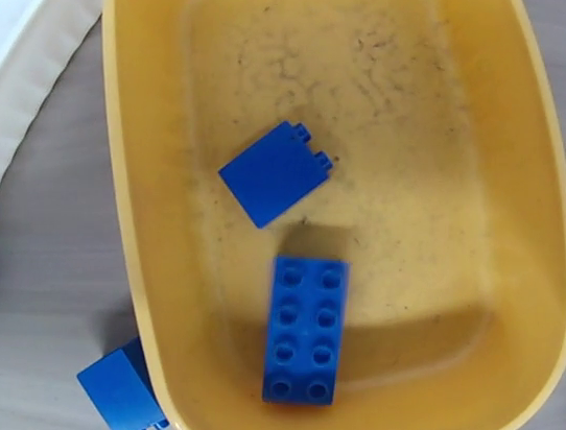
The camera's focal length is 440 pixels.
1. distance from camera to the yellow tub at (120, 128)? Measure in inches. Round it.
I'd say 6in.
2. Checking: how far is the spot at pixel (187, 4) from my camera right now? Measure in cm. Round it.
Around 20cm.
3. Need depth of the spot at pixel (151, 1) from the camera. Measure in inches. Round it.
It's roughly 7in from the lens.
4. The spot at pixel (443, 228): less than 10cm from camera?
no
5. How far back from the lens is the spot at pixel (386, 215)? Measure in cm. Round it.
Approximately 20cm.
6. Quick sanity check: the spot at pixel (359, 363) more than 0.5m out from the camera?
no
